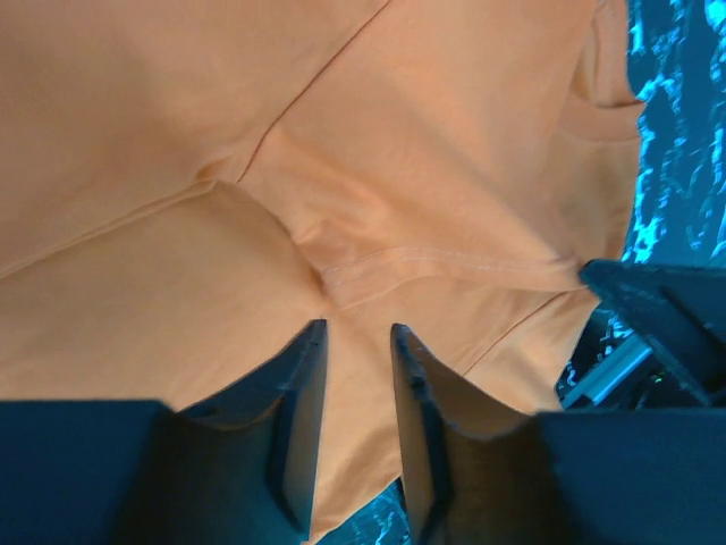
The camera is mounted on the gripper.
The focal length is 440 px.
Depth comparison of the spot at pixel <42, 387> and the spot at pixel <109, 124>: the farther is the spot at pixel <42, 387>.
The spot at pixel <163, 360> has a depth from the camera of 0.171 metres.
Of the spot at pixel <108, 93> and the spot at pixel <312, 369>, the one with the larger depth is the spot at pixel <108, 93>.
